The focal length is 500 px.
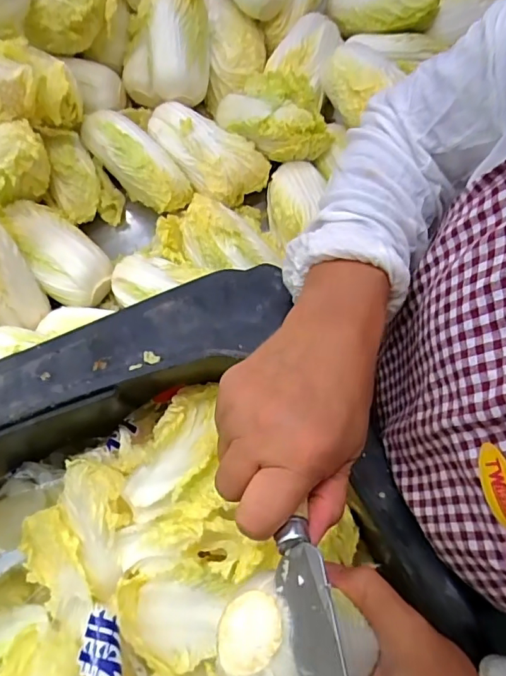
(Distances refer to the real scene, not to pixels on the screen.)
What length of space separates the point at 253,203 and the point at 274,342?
1.096 ft

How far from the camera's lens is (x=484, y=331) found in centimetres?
25.5

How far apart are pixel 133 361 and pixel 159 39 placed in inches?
14.03

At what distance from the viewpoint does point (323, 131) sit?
516mm

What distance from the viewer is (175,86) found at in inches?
20.97

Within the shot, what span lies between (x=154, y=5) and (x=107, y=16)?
49mm

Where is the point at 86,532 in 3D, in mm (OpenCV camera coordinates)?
(-138, 161, 414)

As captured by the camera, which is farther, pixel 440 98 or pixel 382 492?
pixel 382 492

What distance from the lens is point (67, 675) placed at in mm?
403

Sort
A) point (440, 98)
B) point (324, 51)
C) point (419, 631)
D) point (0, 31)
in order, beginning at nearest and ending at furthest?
point (419, 631)
point (440, 98)
point (0, 31)
point (324, 51)

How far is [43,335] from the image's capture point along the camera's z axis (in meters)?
0.46

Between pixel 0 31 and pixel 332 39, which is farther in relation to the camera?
pixel 332 39

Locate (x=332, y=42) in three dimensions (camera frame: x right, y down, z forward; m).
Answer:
(0.090, -0.337, 0.569)

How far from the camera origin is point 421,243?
33.6 cm

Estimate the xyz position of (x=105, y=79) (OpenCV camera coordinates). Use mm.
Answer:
(-164, -286, 554)

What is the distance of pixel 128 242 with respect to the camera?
0.58 meters

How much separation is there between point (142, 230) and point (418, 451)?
0.41m

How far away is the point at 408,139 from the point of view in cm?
33.0

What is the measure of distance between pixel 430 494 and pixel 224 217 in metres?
0.32

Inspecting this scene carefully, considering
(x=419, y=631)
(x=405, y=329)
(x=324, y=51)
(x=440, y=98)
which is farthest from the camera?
(x=324, y=51)

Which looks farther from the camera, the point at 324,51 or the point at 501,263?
the point at 324,51

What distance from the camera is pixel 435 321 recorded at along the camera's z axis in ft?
0.94

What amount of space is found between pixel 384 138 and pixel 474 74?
0.212ft
